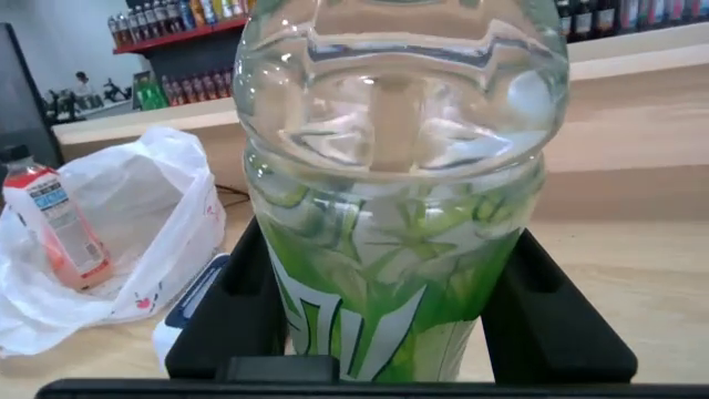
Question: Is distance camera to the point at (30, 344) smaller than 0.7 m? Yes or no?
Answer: yes

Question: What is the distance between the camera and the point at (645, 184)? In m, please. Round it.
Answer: 0.47 m

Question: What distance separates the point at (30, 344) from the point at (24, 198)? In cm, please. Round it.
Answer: 18 cm

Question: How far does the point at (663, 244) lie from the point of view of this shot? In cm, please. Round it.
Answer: 38 cm

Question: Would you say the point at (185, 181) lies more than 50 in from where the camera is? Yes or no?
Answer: no

